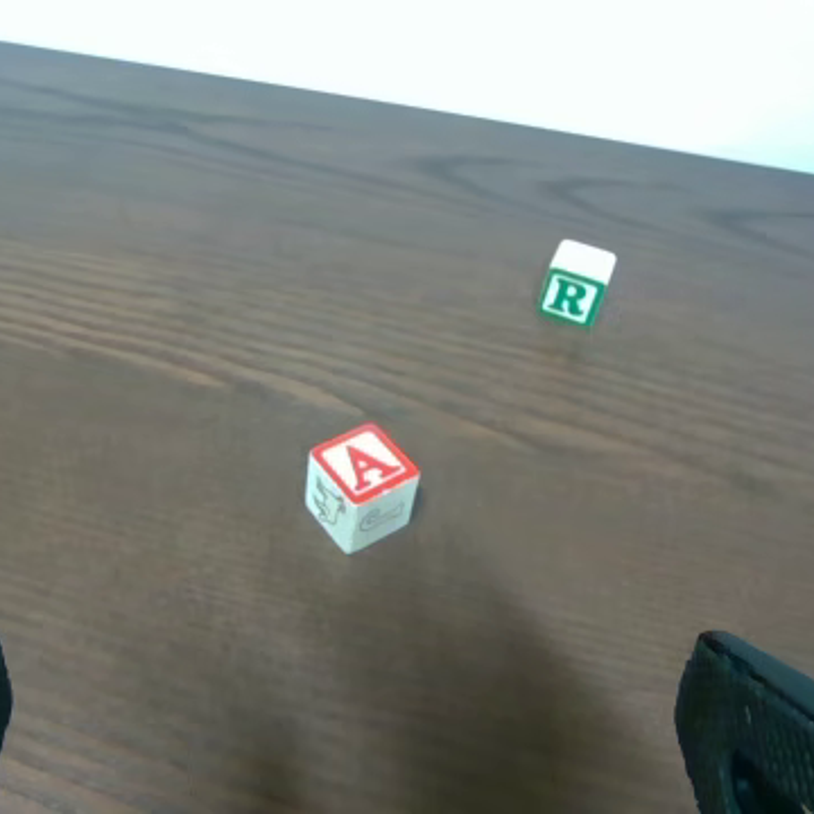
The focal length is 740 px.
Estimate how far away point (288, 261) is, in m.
0.41
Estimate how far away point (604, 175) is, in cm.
52.1
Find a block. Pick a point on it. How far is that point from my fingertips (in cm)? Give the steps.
Where the fingertips would meet: pixel (331, 668), depth: about 9.5 cm
Block: pixel (360, 466), depth: about 26.3 cm
Ahead = object depth - fingertip depth = 26.3 - 9.5 = 16.8 cm
Right of the fingertips: about 0.9 cm
Down from the fingertips: about -1.3 cm
Distance = sqrt(ahead^2 + right^2 + down^2) = sqrt(16.8^2 + 0.9^2 + (-1.3)^2) = 16.9 cm
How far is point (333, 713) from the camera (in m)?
0.23
